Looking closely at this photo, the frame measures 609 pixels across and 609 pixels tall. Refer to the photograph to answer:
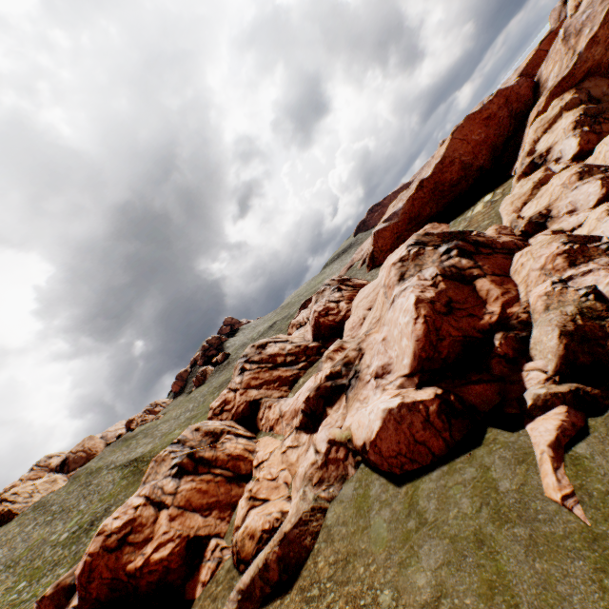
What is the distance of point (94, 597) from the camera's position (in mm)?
19281

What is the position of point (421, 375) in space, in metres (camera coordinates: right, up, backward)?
(6.51, -3.96, -17.02)

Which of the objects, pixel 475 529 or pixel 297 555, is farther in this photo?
pixel 297 555

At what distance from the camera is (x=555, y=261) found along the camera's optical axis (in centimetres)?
1522

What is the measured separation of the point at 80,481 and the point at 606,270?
266ft

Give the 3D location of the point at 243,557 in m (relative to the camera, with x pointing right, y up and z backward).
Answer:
(-3.58, -14.74, -17.77)

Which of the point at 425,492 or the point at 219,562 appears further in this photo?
the point at 219,562

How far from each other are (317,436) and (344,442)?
2.77m

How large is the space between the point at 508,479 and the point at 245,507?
1620 centimetres

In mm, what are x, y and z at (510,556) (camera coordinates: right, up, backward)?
(6427, -7852, -9500)

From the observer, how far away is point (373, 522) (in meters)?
13.9

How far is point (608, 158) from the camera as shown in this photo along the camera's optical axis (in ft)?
78.2

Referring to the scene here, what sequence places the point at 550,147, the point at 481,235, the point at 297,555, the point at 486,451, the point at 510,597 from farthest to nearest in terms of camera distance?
the point at 550,147
the point at 481,235
the point at 297,555
the point at 486,451
the point at 510,597

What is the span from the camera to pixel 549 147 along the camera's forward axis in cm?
3103

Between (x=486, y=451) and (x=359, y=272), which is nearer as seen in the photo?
(x=486, y=451)

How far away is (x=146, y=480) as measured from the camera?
86.8ft

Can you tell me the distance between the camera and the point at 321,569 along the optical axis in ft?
45.8

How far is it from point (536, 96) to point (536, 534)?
67.9 metres

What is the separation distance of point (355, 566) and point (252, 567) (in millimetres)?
6273

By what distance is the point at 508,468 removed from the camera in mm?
11555

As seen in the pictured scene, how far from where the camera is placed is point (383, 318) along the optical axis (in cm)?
2439

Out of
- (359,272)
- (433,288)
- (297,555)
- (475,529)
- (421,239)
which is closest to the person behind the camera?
(475,529)

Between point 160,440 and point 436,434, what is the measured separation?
179 ft
